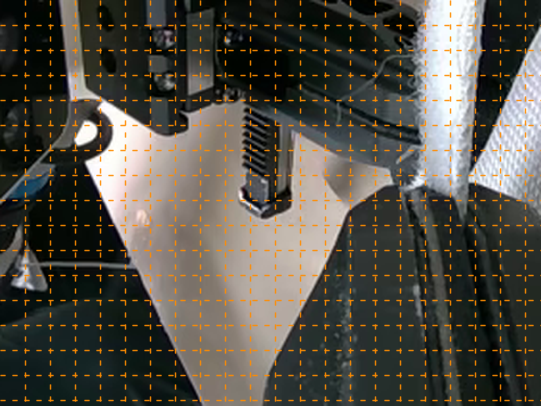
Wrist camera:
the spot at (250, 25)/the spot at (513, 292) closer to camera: The spot at (513, 292).
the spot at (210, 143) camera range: 29.3cm.
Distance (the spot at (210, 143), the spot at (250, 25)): 14.0cm.
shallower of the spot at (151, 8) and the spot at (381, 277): The spot at (381, 277).
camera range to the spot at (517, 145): 10.3cm.
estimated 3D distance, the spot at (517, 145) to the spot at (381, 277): 4.5cm.
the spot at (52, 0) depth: 15.3cm.
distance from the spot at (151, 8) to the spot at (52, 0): 2.0cm.
